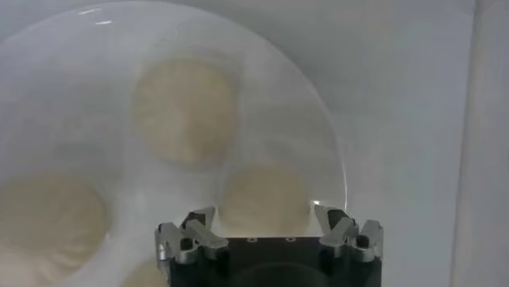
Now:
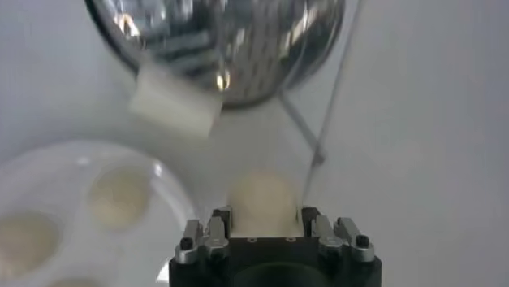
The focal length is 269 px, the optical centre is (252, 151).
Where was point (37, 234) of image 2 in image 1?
[78, 201]
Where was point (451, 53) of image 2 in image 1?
out of view
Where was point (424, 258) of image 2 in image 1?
out of view
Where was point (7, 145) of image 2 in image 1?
out of view
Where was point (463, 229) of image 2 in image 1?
out of view
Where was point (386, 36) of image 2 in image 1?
out of view
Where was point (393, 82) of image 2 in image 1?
out of view
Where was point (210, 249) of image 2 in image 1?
on the gripper
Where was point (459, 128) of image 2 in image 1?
out of view
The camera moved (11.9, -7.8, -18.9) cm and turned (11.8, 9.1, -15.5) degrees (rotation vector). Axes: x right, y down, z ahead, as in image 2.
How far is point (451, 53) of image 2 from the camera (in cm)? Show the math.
Same point in image 1: out of view, so can't triangulate
Depth ≈ 70.3 cm
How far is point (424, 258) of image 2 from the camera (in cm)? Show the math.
Same point in image 1: out of view, so can't triangulate
Depth ≈ 62.6 cm
